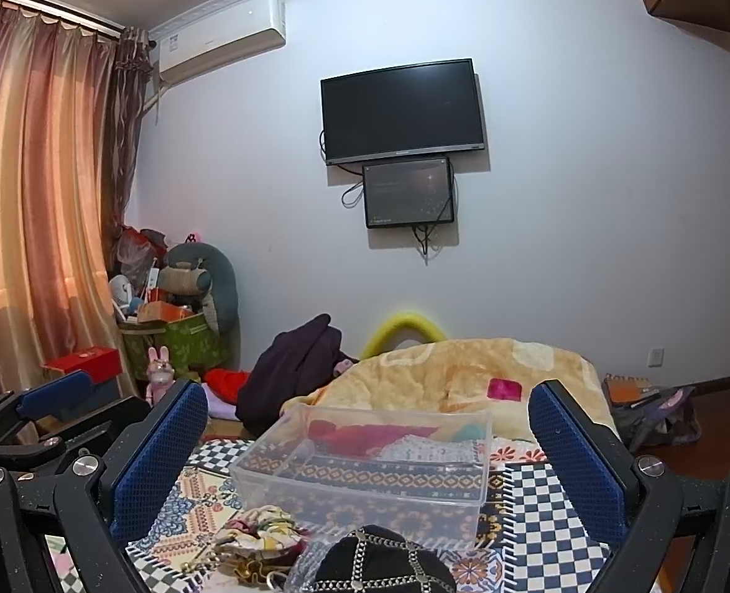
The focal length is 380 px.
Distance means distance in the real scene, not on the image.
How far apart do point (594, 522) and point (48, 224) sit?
2153 millimetres

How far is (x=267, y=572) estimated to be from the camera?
0.259 metres

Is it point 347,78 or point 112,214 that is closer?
point 347,78

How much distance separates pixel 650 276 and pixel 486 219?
2.856 ft

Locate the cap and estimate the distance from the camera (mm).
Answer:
(377,587), 213 mm

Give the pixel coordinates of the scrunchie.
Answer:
[259,537]

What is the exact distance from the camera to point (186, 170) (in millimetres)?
1987

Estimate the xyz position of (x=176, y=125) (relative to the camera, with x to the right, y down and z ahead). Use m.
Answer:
(-1.148, -1.024, 1.964)

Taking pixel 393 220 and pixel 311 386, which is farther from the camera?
pixel 393 220

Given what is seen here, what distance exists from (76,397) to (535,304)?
1734 mm

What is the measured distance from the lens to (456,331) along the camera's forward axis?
5.755 ft

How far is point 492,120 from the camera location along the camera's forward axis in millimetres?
1536

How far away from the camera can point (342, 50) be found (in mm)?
1646

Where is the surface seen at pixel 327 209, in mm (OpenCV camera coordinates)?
(-181, -418, 1811)

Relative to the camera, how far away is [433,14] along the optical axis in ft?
4.901

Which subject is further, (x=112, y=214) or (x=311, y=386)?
(x=112, y=214)

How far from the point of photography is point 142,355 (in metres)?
1.663

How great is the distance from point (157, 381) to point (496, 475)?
112.8 centimetres

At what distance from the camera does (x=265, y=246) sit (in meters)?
1.928
